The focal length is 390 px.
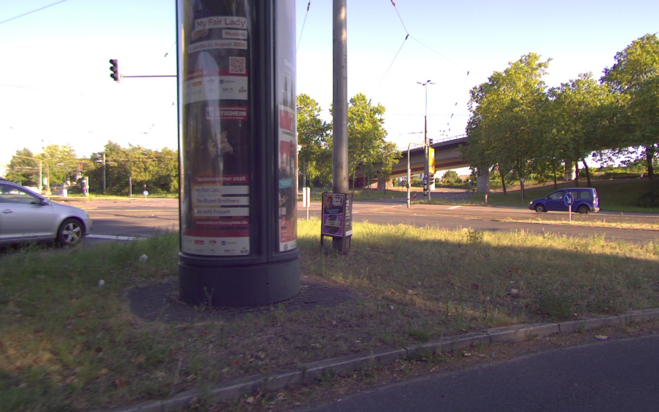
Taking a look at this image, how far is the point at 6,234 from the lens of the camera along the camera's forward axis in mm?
7753

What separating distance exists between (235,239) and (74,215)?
6.91 meters

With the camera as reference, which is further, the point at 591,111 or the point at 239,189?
the point at 591,111

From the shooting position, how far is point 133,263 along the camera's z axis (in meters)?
6.42

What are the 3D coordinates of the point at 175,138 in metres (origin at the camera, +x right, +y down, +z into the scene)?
(-1.95, -0.82, 4.99)

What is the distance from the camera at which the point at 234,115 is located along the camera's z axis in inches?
173

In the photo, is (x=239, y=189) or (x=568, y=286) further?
(x=568, y=286)

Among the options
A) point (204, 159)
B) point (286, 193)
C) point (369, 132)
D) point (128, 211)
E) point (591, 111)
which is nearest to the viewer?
point (204, 159)

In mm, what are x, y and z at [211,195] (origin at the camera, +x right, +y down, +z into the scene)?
(-1331, -109, 4463)

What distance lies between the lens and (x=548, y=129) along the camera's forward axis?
131 feet

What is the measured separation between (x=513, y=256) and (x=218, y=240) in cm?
579

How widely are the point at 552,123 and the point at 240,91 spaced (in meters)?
44.1

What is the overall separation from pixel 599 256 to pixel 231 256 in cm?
729

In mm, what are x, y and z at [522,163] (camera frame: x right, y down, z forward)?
(22724, -4861, 46145)

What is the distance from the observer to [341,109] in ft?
26.6

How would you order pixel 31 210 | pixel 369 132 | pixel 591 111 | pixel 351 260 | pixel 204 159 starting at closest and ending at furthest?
pixel 204 159 → pixel 351 260 → pixel 31 210 → pixel 591 111 → pixel 369 132

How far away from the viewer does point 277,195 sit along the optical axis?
15.7 feet

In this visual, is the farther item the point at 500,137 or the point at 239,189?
the point at 500,137

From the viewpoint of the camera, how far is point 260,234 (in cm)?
453

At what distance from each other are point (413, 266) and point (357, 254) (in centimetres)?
122

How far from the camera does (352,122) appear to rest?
62.5 meters

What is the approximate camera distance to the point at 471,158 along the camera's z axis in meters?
65.1

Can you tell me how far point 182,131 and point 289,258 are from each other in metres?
1.92
